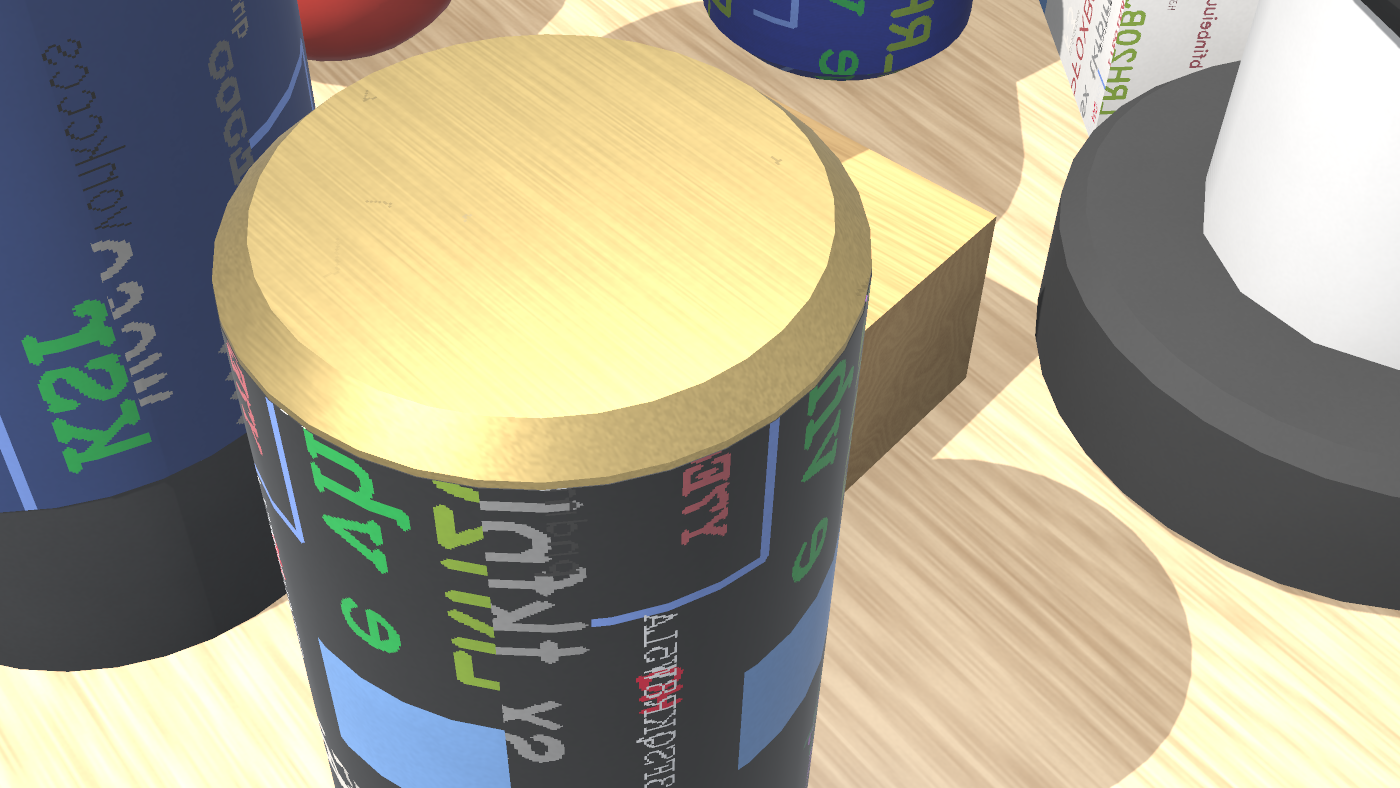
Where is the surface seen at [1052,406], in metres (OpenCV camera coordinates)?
(0.066, 0.002, 0.324)

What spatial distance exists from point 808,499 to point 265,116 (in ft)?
0.342

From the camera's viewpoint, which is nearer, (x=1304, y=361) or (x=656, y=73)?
(x=656, y=73)

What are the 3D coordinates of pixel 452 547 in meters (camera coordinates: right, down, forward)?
(-0.023, 0.014, 0.161)

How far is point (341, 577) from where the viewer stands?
0.569 ft

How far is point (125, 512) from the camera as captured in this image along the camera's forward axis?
0.839ft

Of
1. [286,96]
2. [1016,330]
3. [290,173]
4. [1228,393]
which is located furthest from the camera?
[1016,330]

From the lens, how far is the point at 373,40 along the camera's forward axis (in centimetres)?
37.3

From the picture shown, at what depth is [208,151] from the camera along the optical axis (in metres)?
0.227

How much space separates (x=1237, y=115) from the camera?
11.36 inches

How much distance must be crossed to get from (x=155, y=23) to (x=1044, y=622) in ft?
0.552

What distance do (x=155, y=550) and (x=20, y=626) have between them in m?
0.027

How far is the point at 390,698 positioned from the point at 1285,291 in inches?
6.75

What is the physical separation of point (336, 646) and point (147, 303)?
0.070 meters

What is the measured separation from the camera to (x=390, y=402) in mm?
155

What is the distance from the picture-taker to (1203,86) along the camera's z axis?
33.5cm

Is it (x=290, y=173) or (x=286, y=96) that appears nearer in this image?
(x=290, y=173)

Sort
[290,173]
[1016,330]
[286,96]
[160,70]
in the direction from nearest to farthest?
1. [290,173]
2. [160,70]
3. [286,96]
4. [1016,330]

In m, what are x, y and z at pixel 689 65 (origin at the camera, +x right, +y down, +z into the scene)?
(-0.001, -0.036, 0.190)

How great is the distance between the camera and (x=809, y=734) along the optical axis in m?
0.223

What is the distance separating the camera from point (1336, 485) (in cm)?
27.2

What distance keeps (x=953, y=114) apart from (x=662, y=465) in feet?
0.808
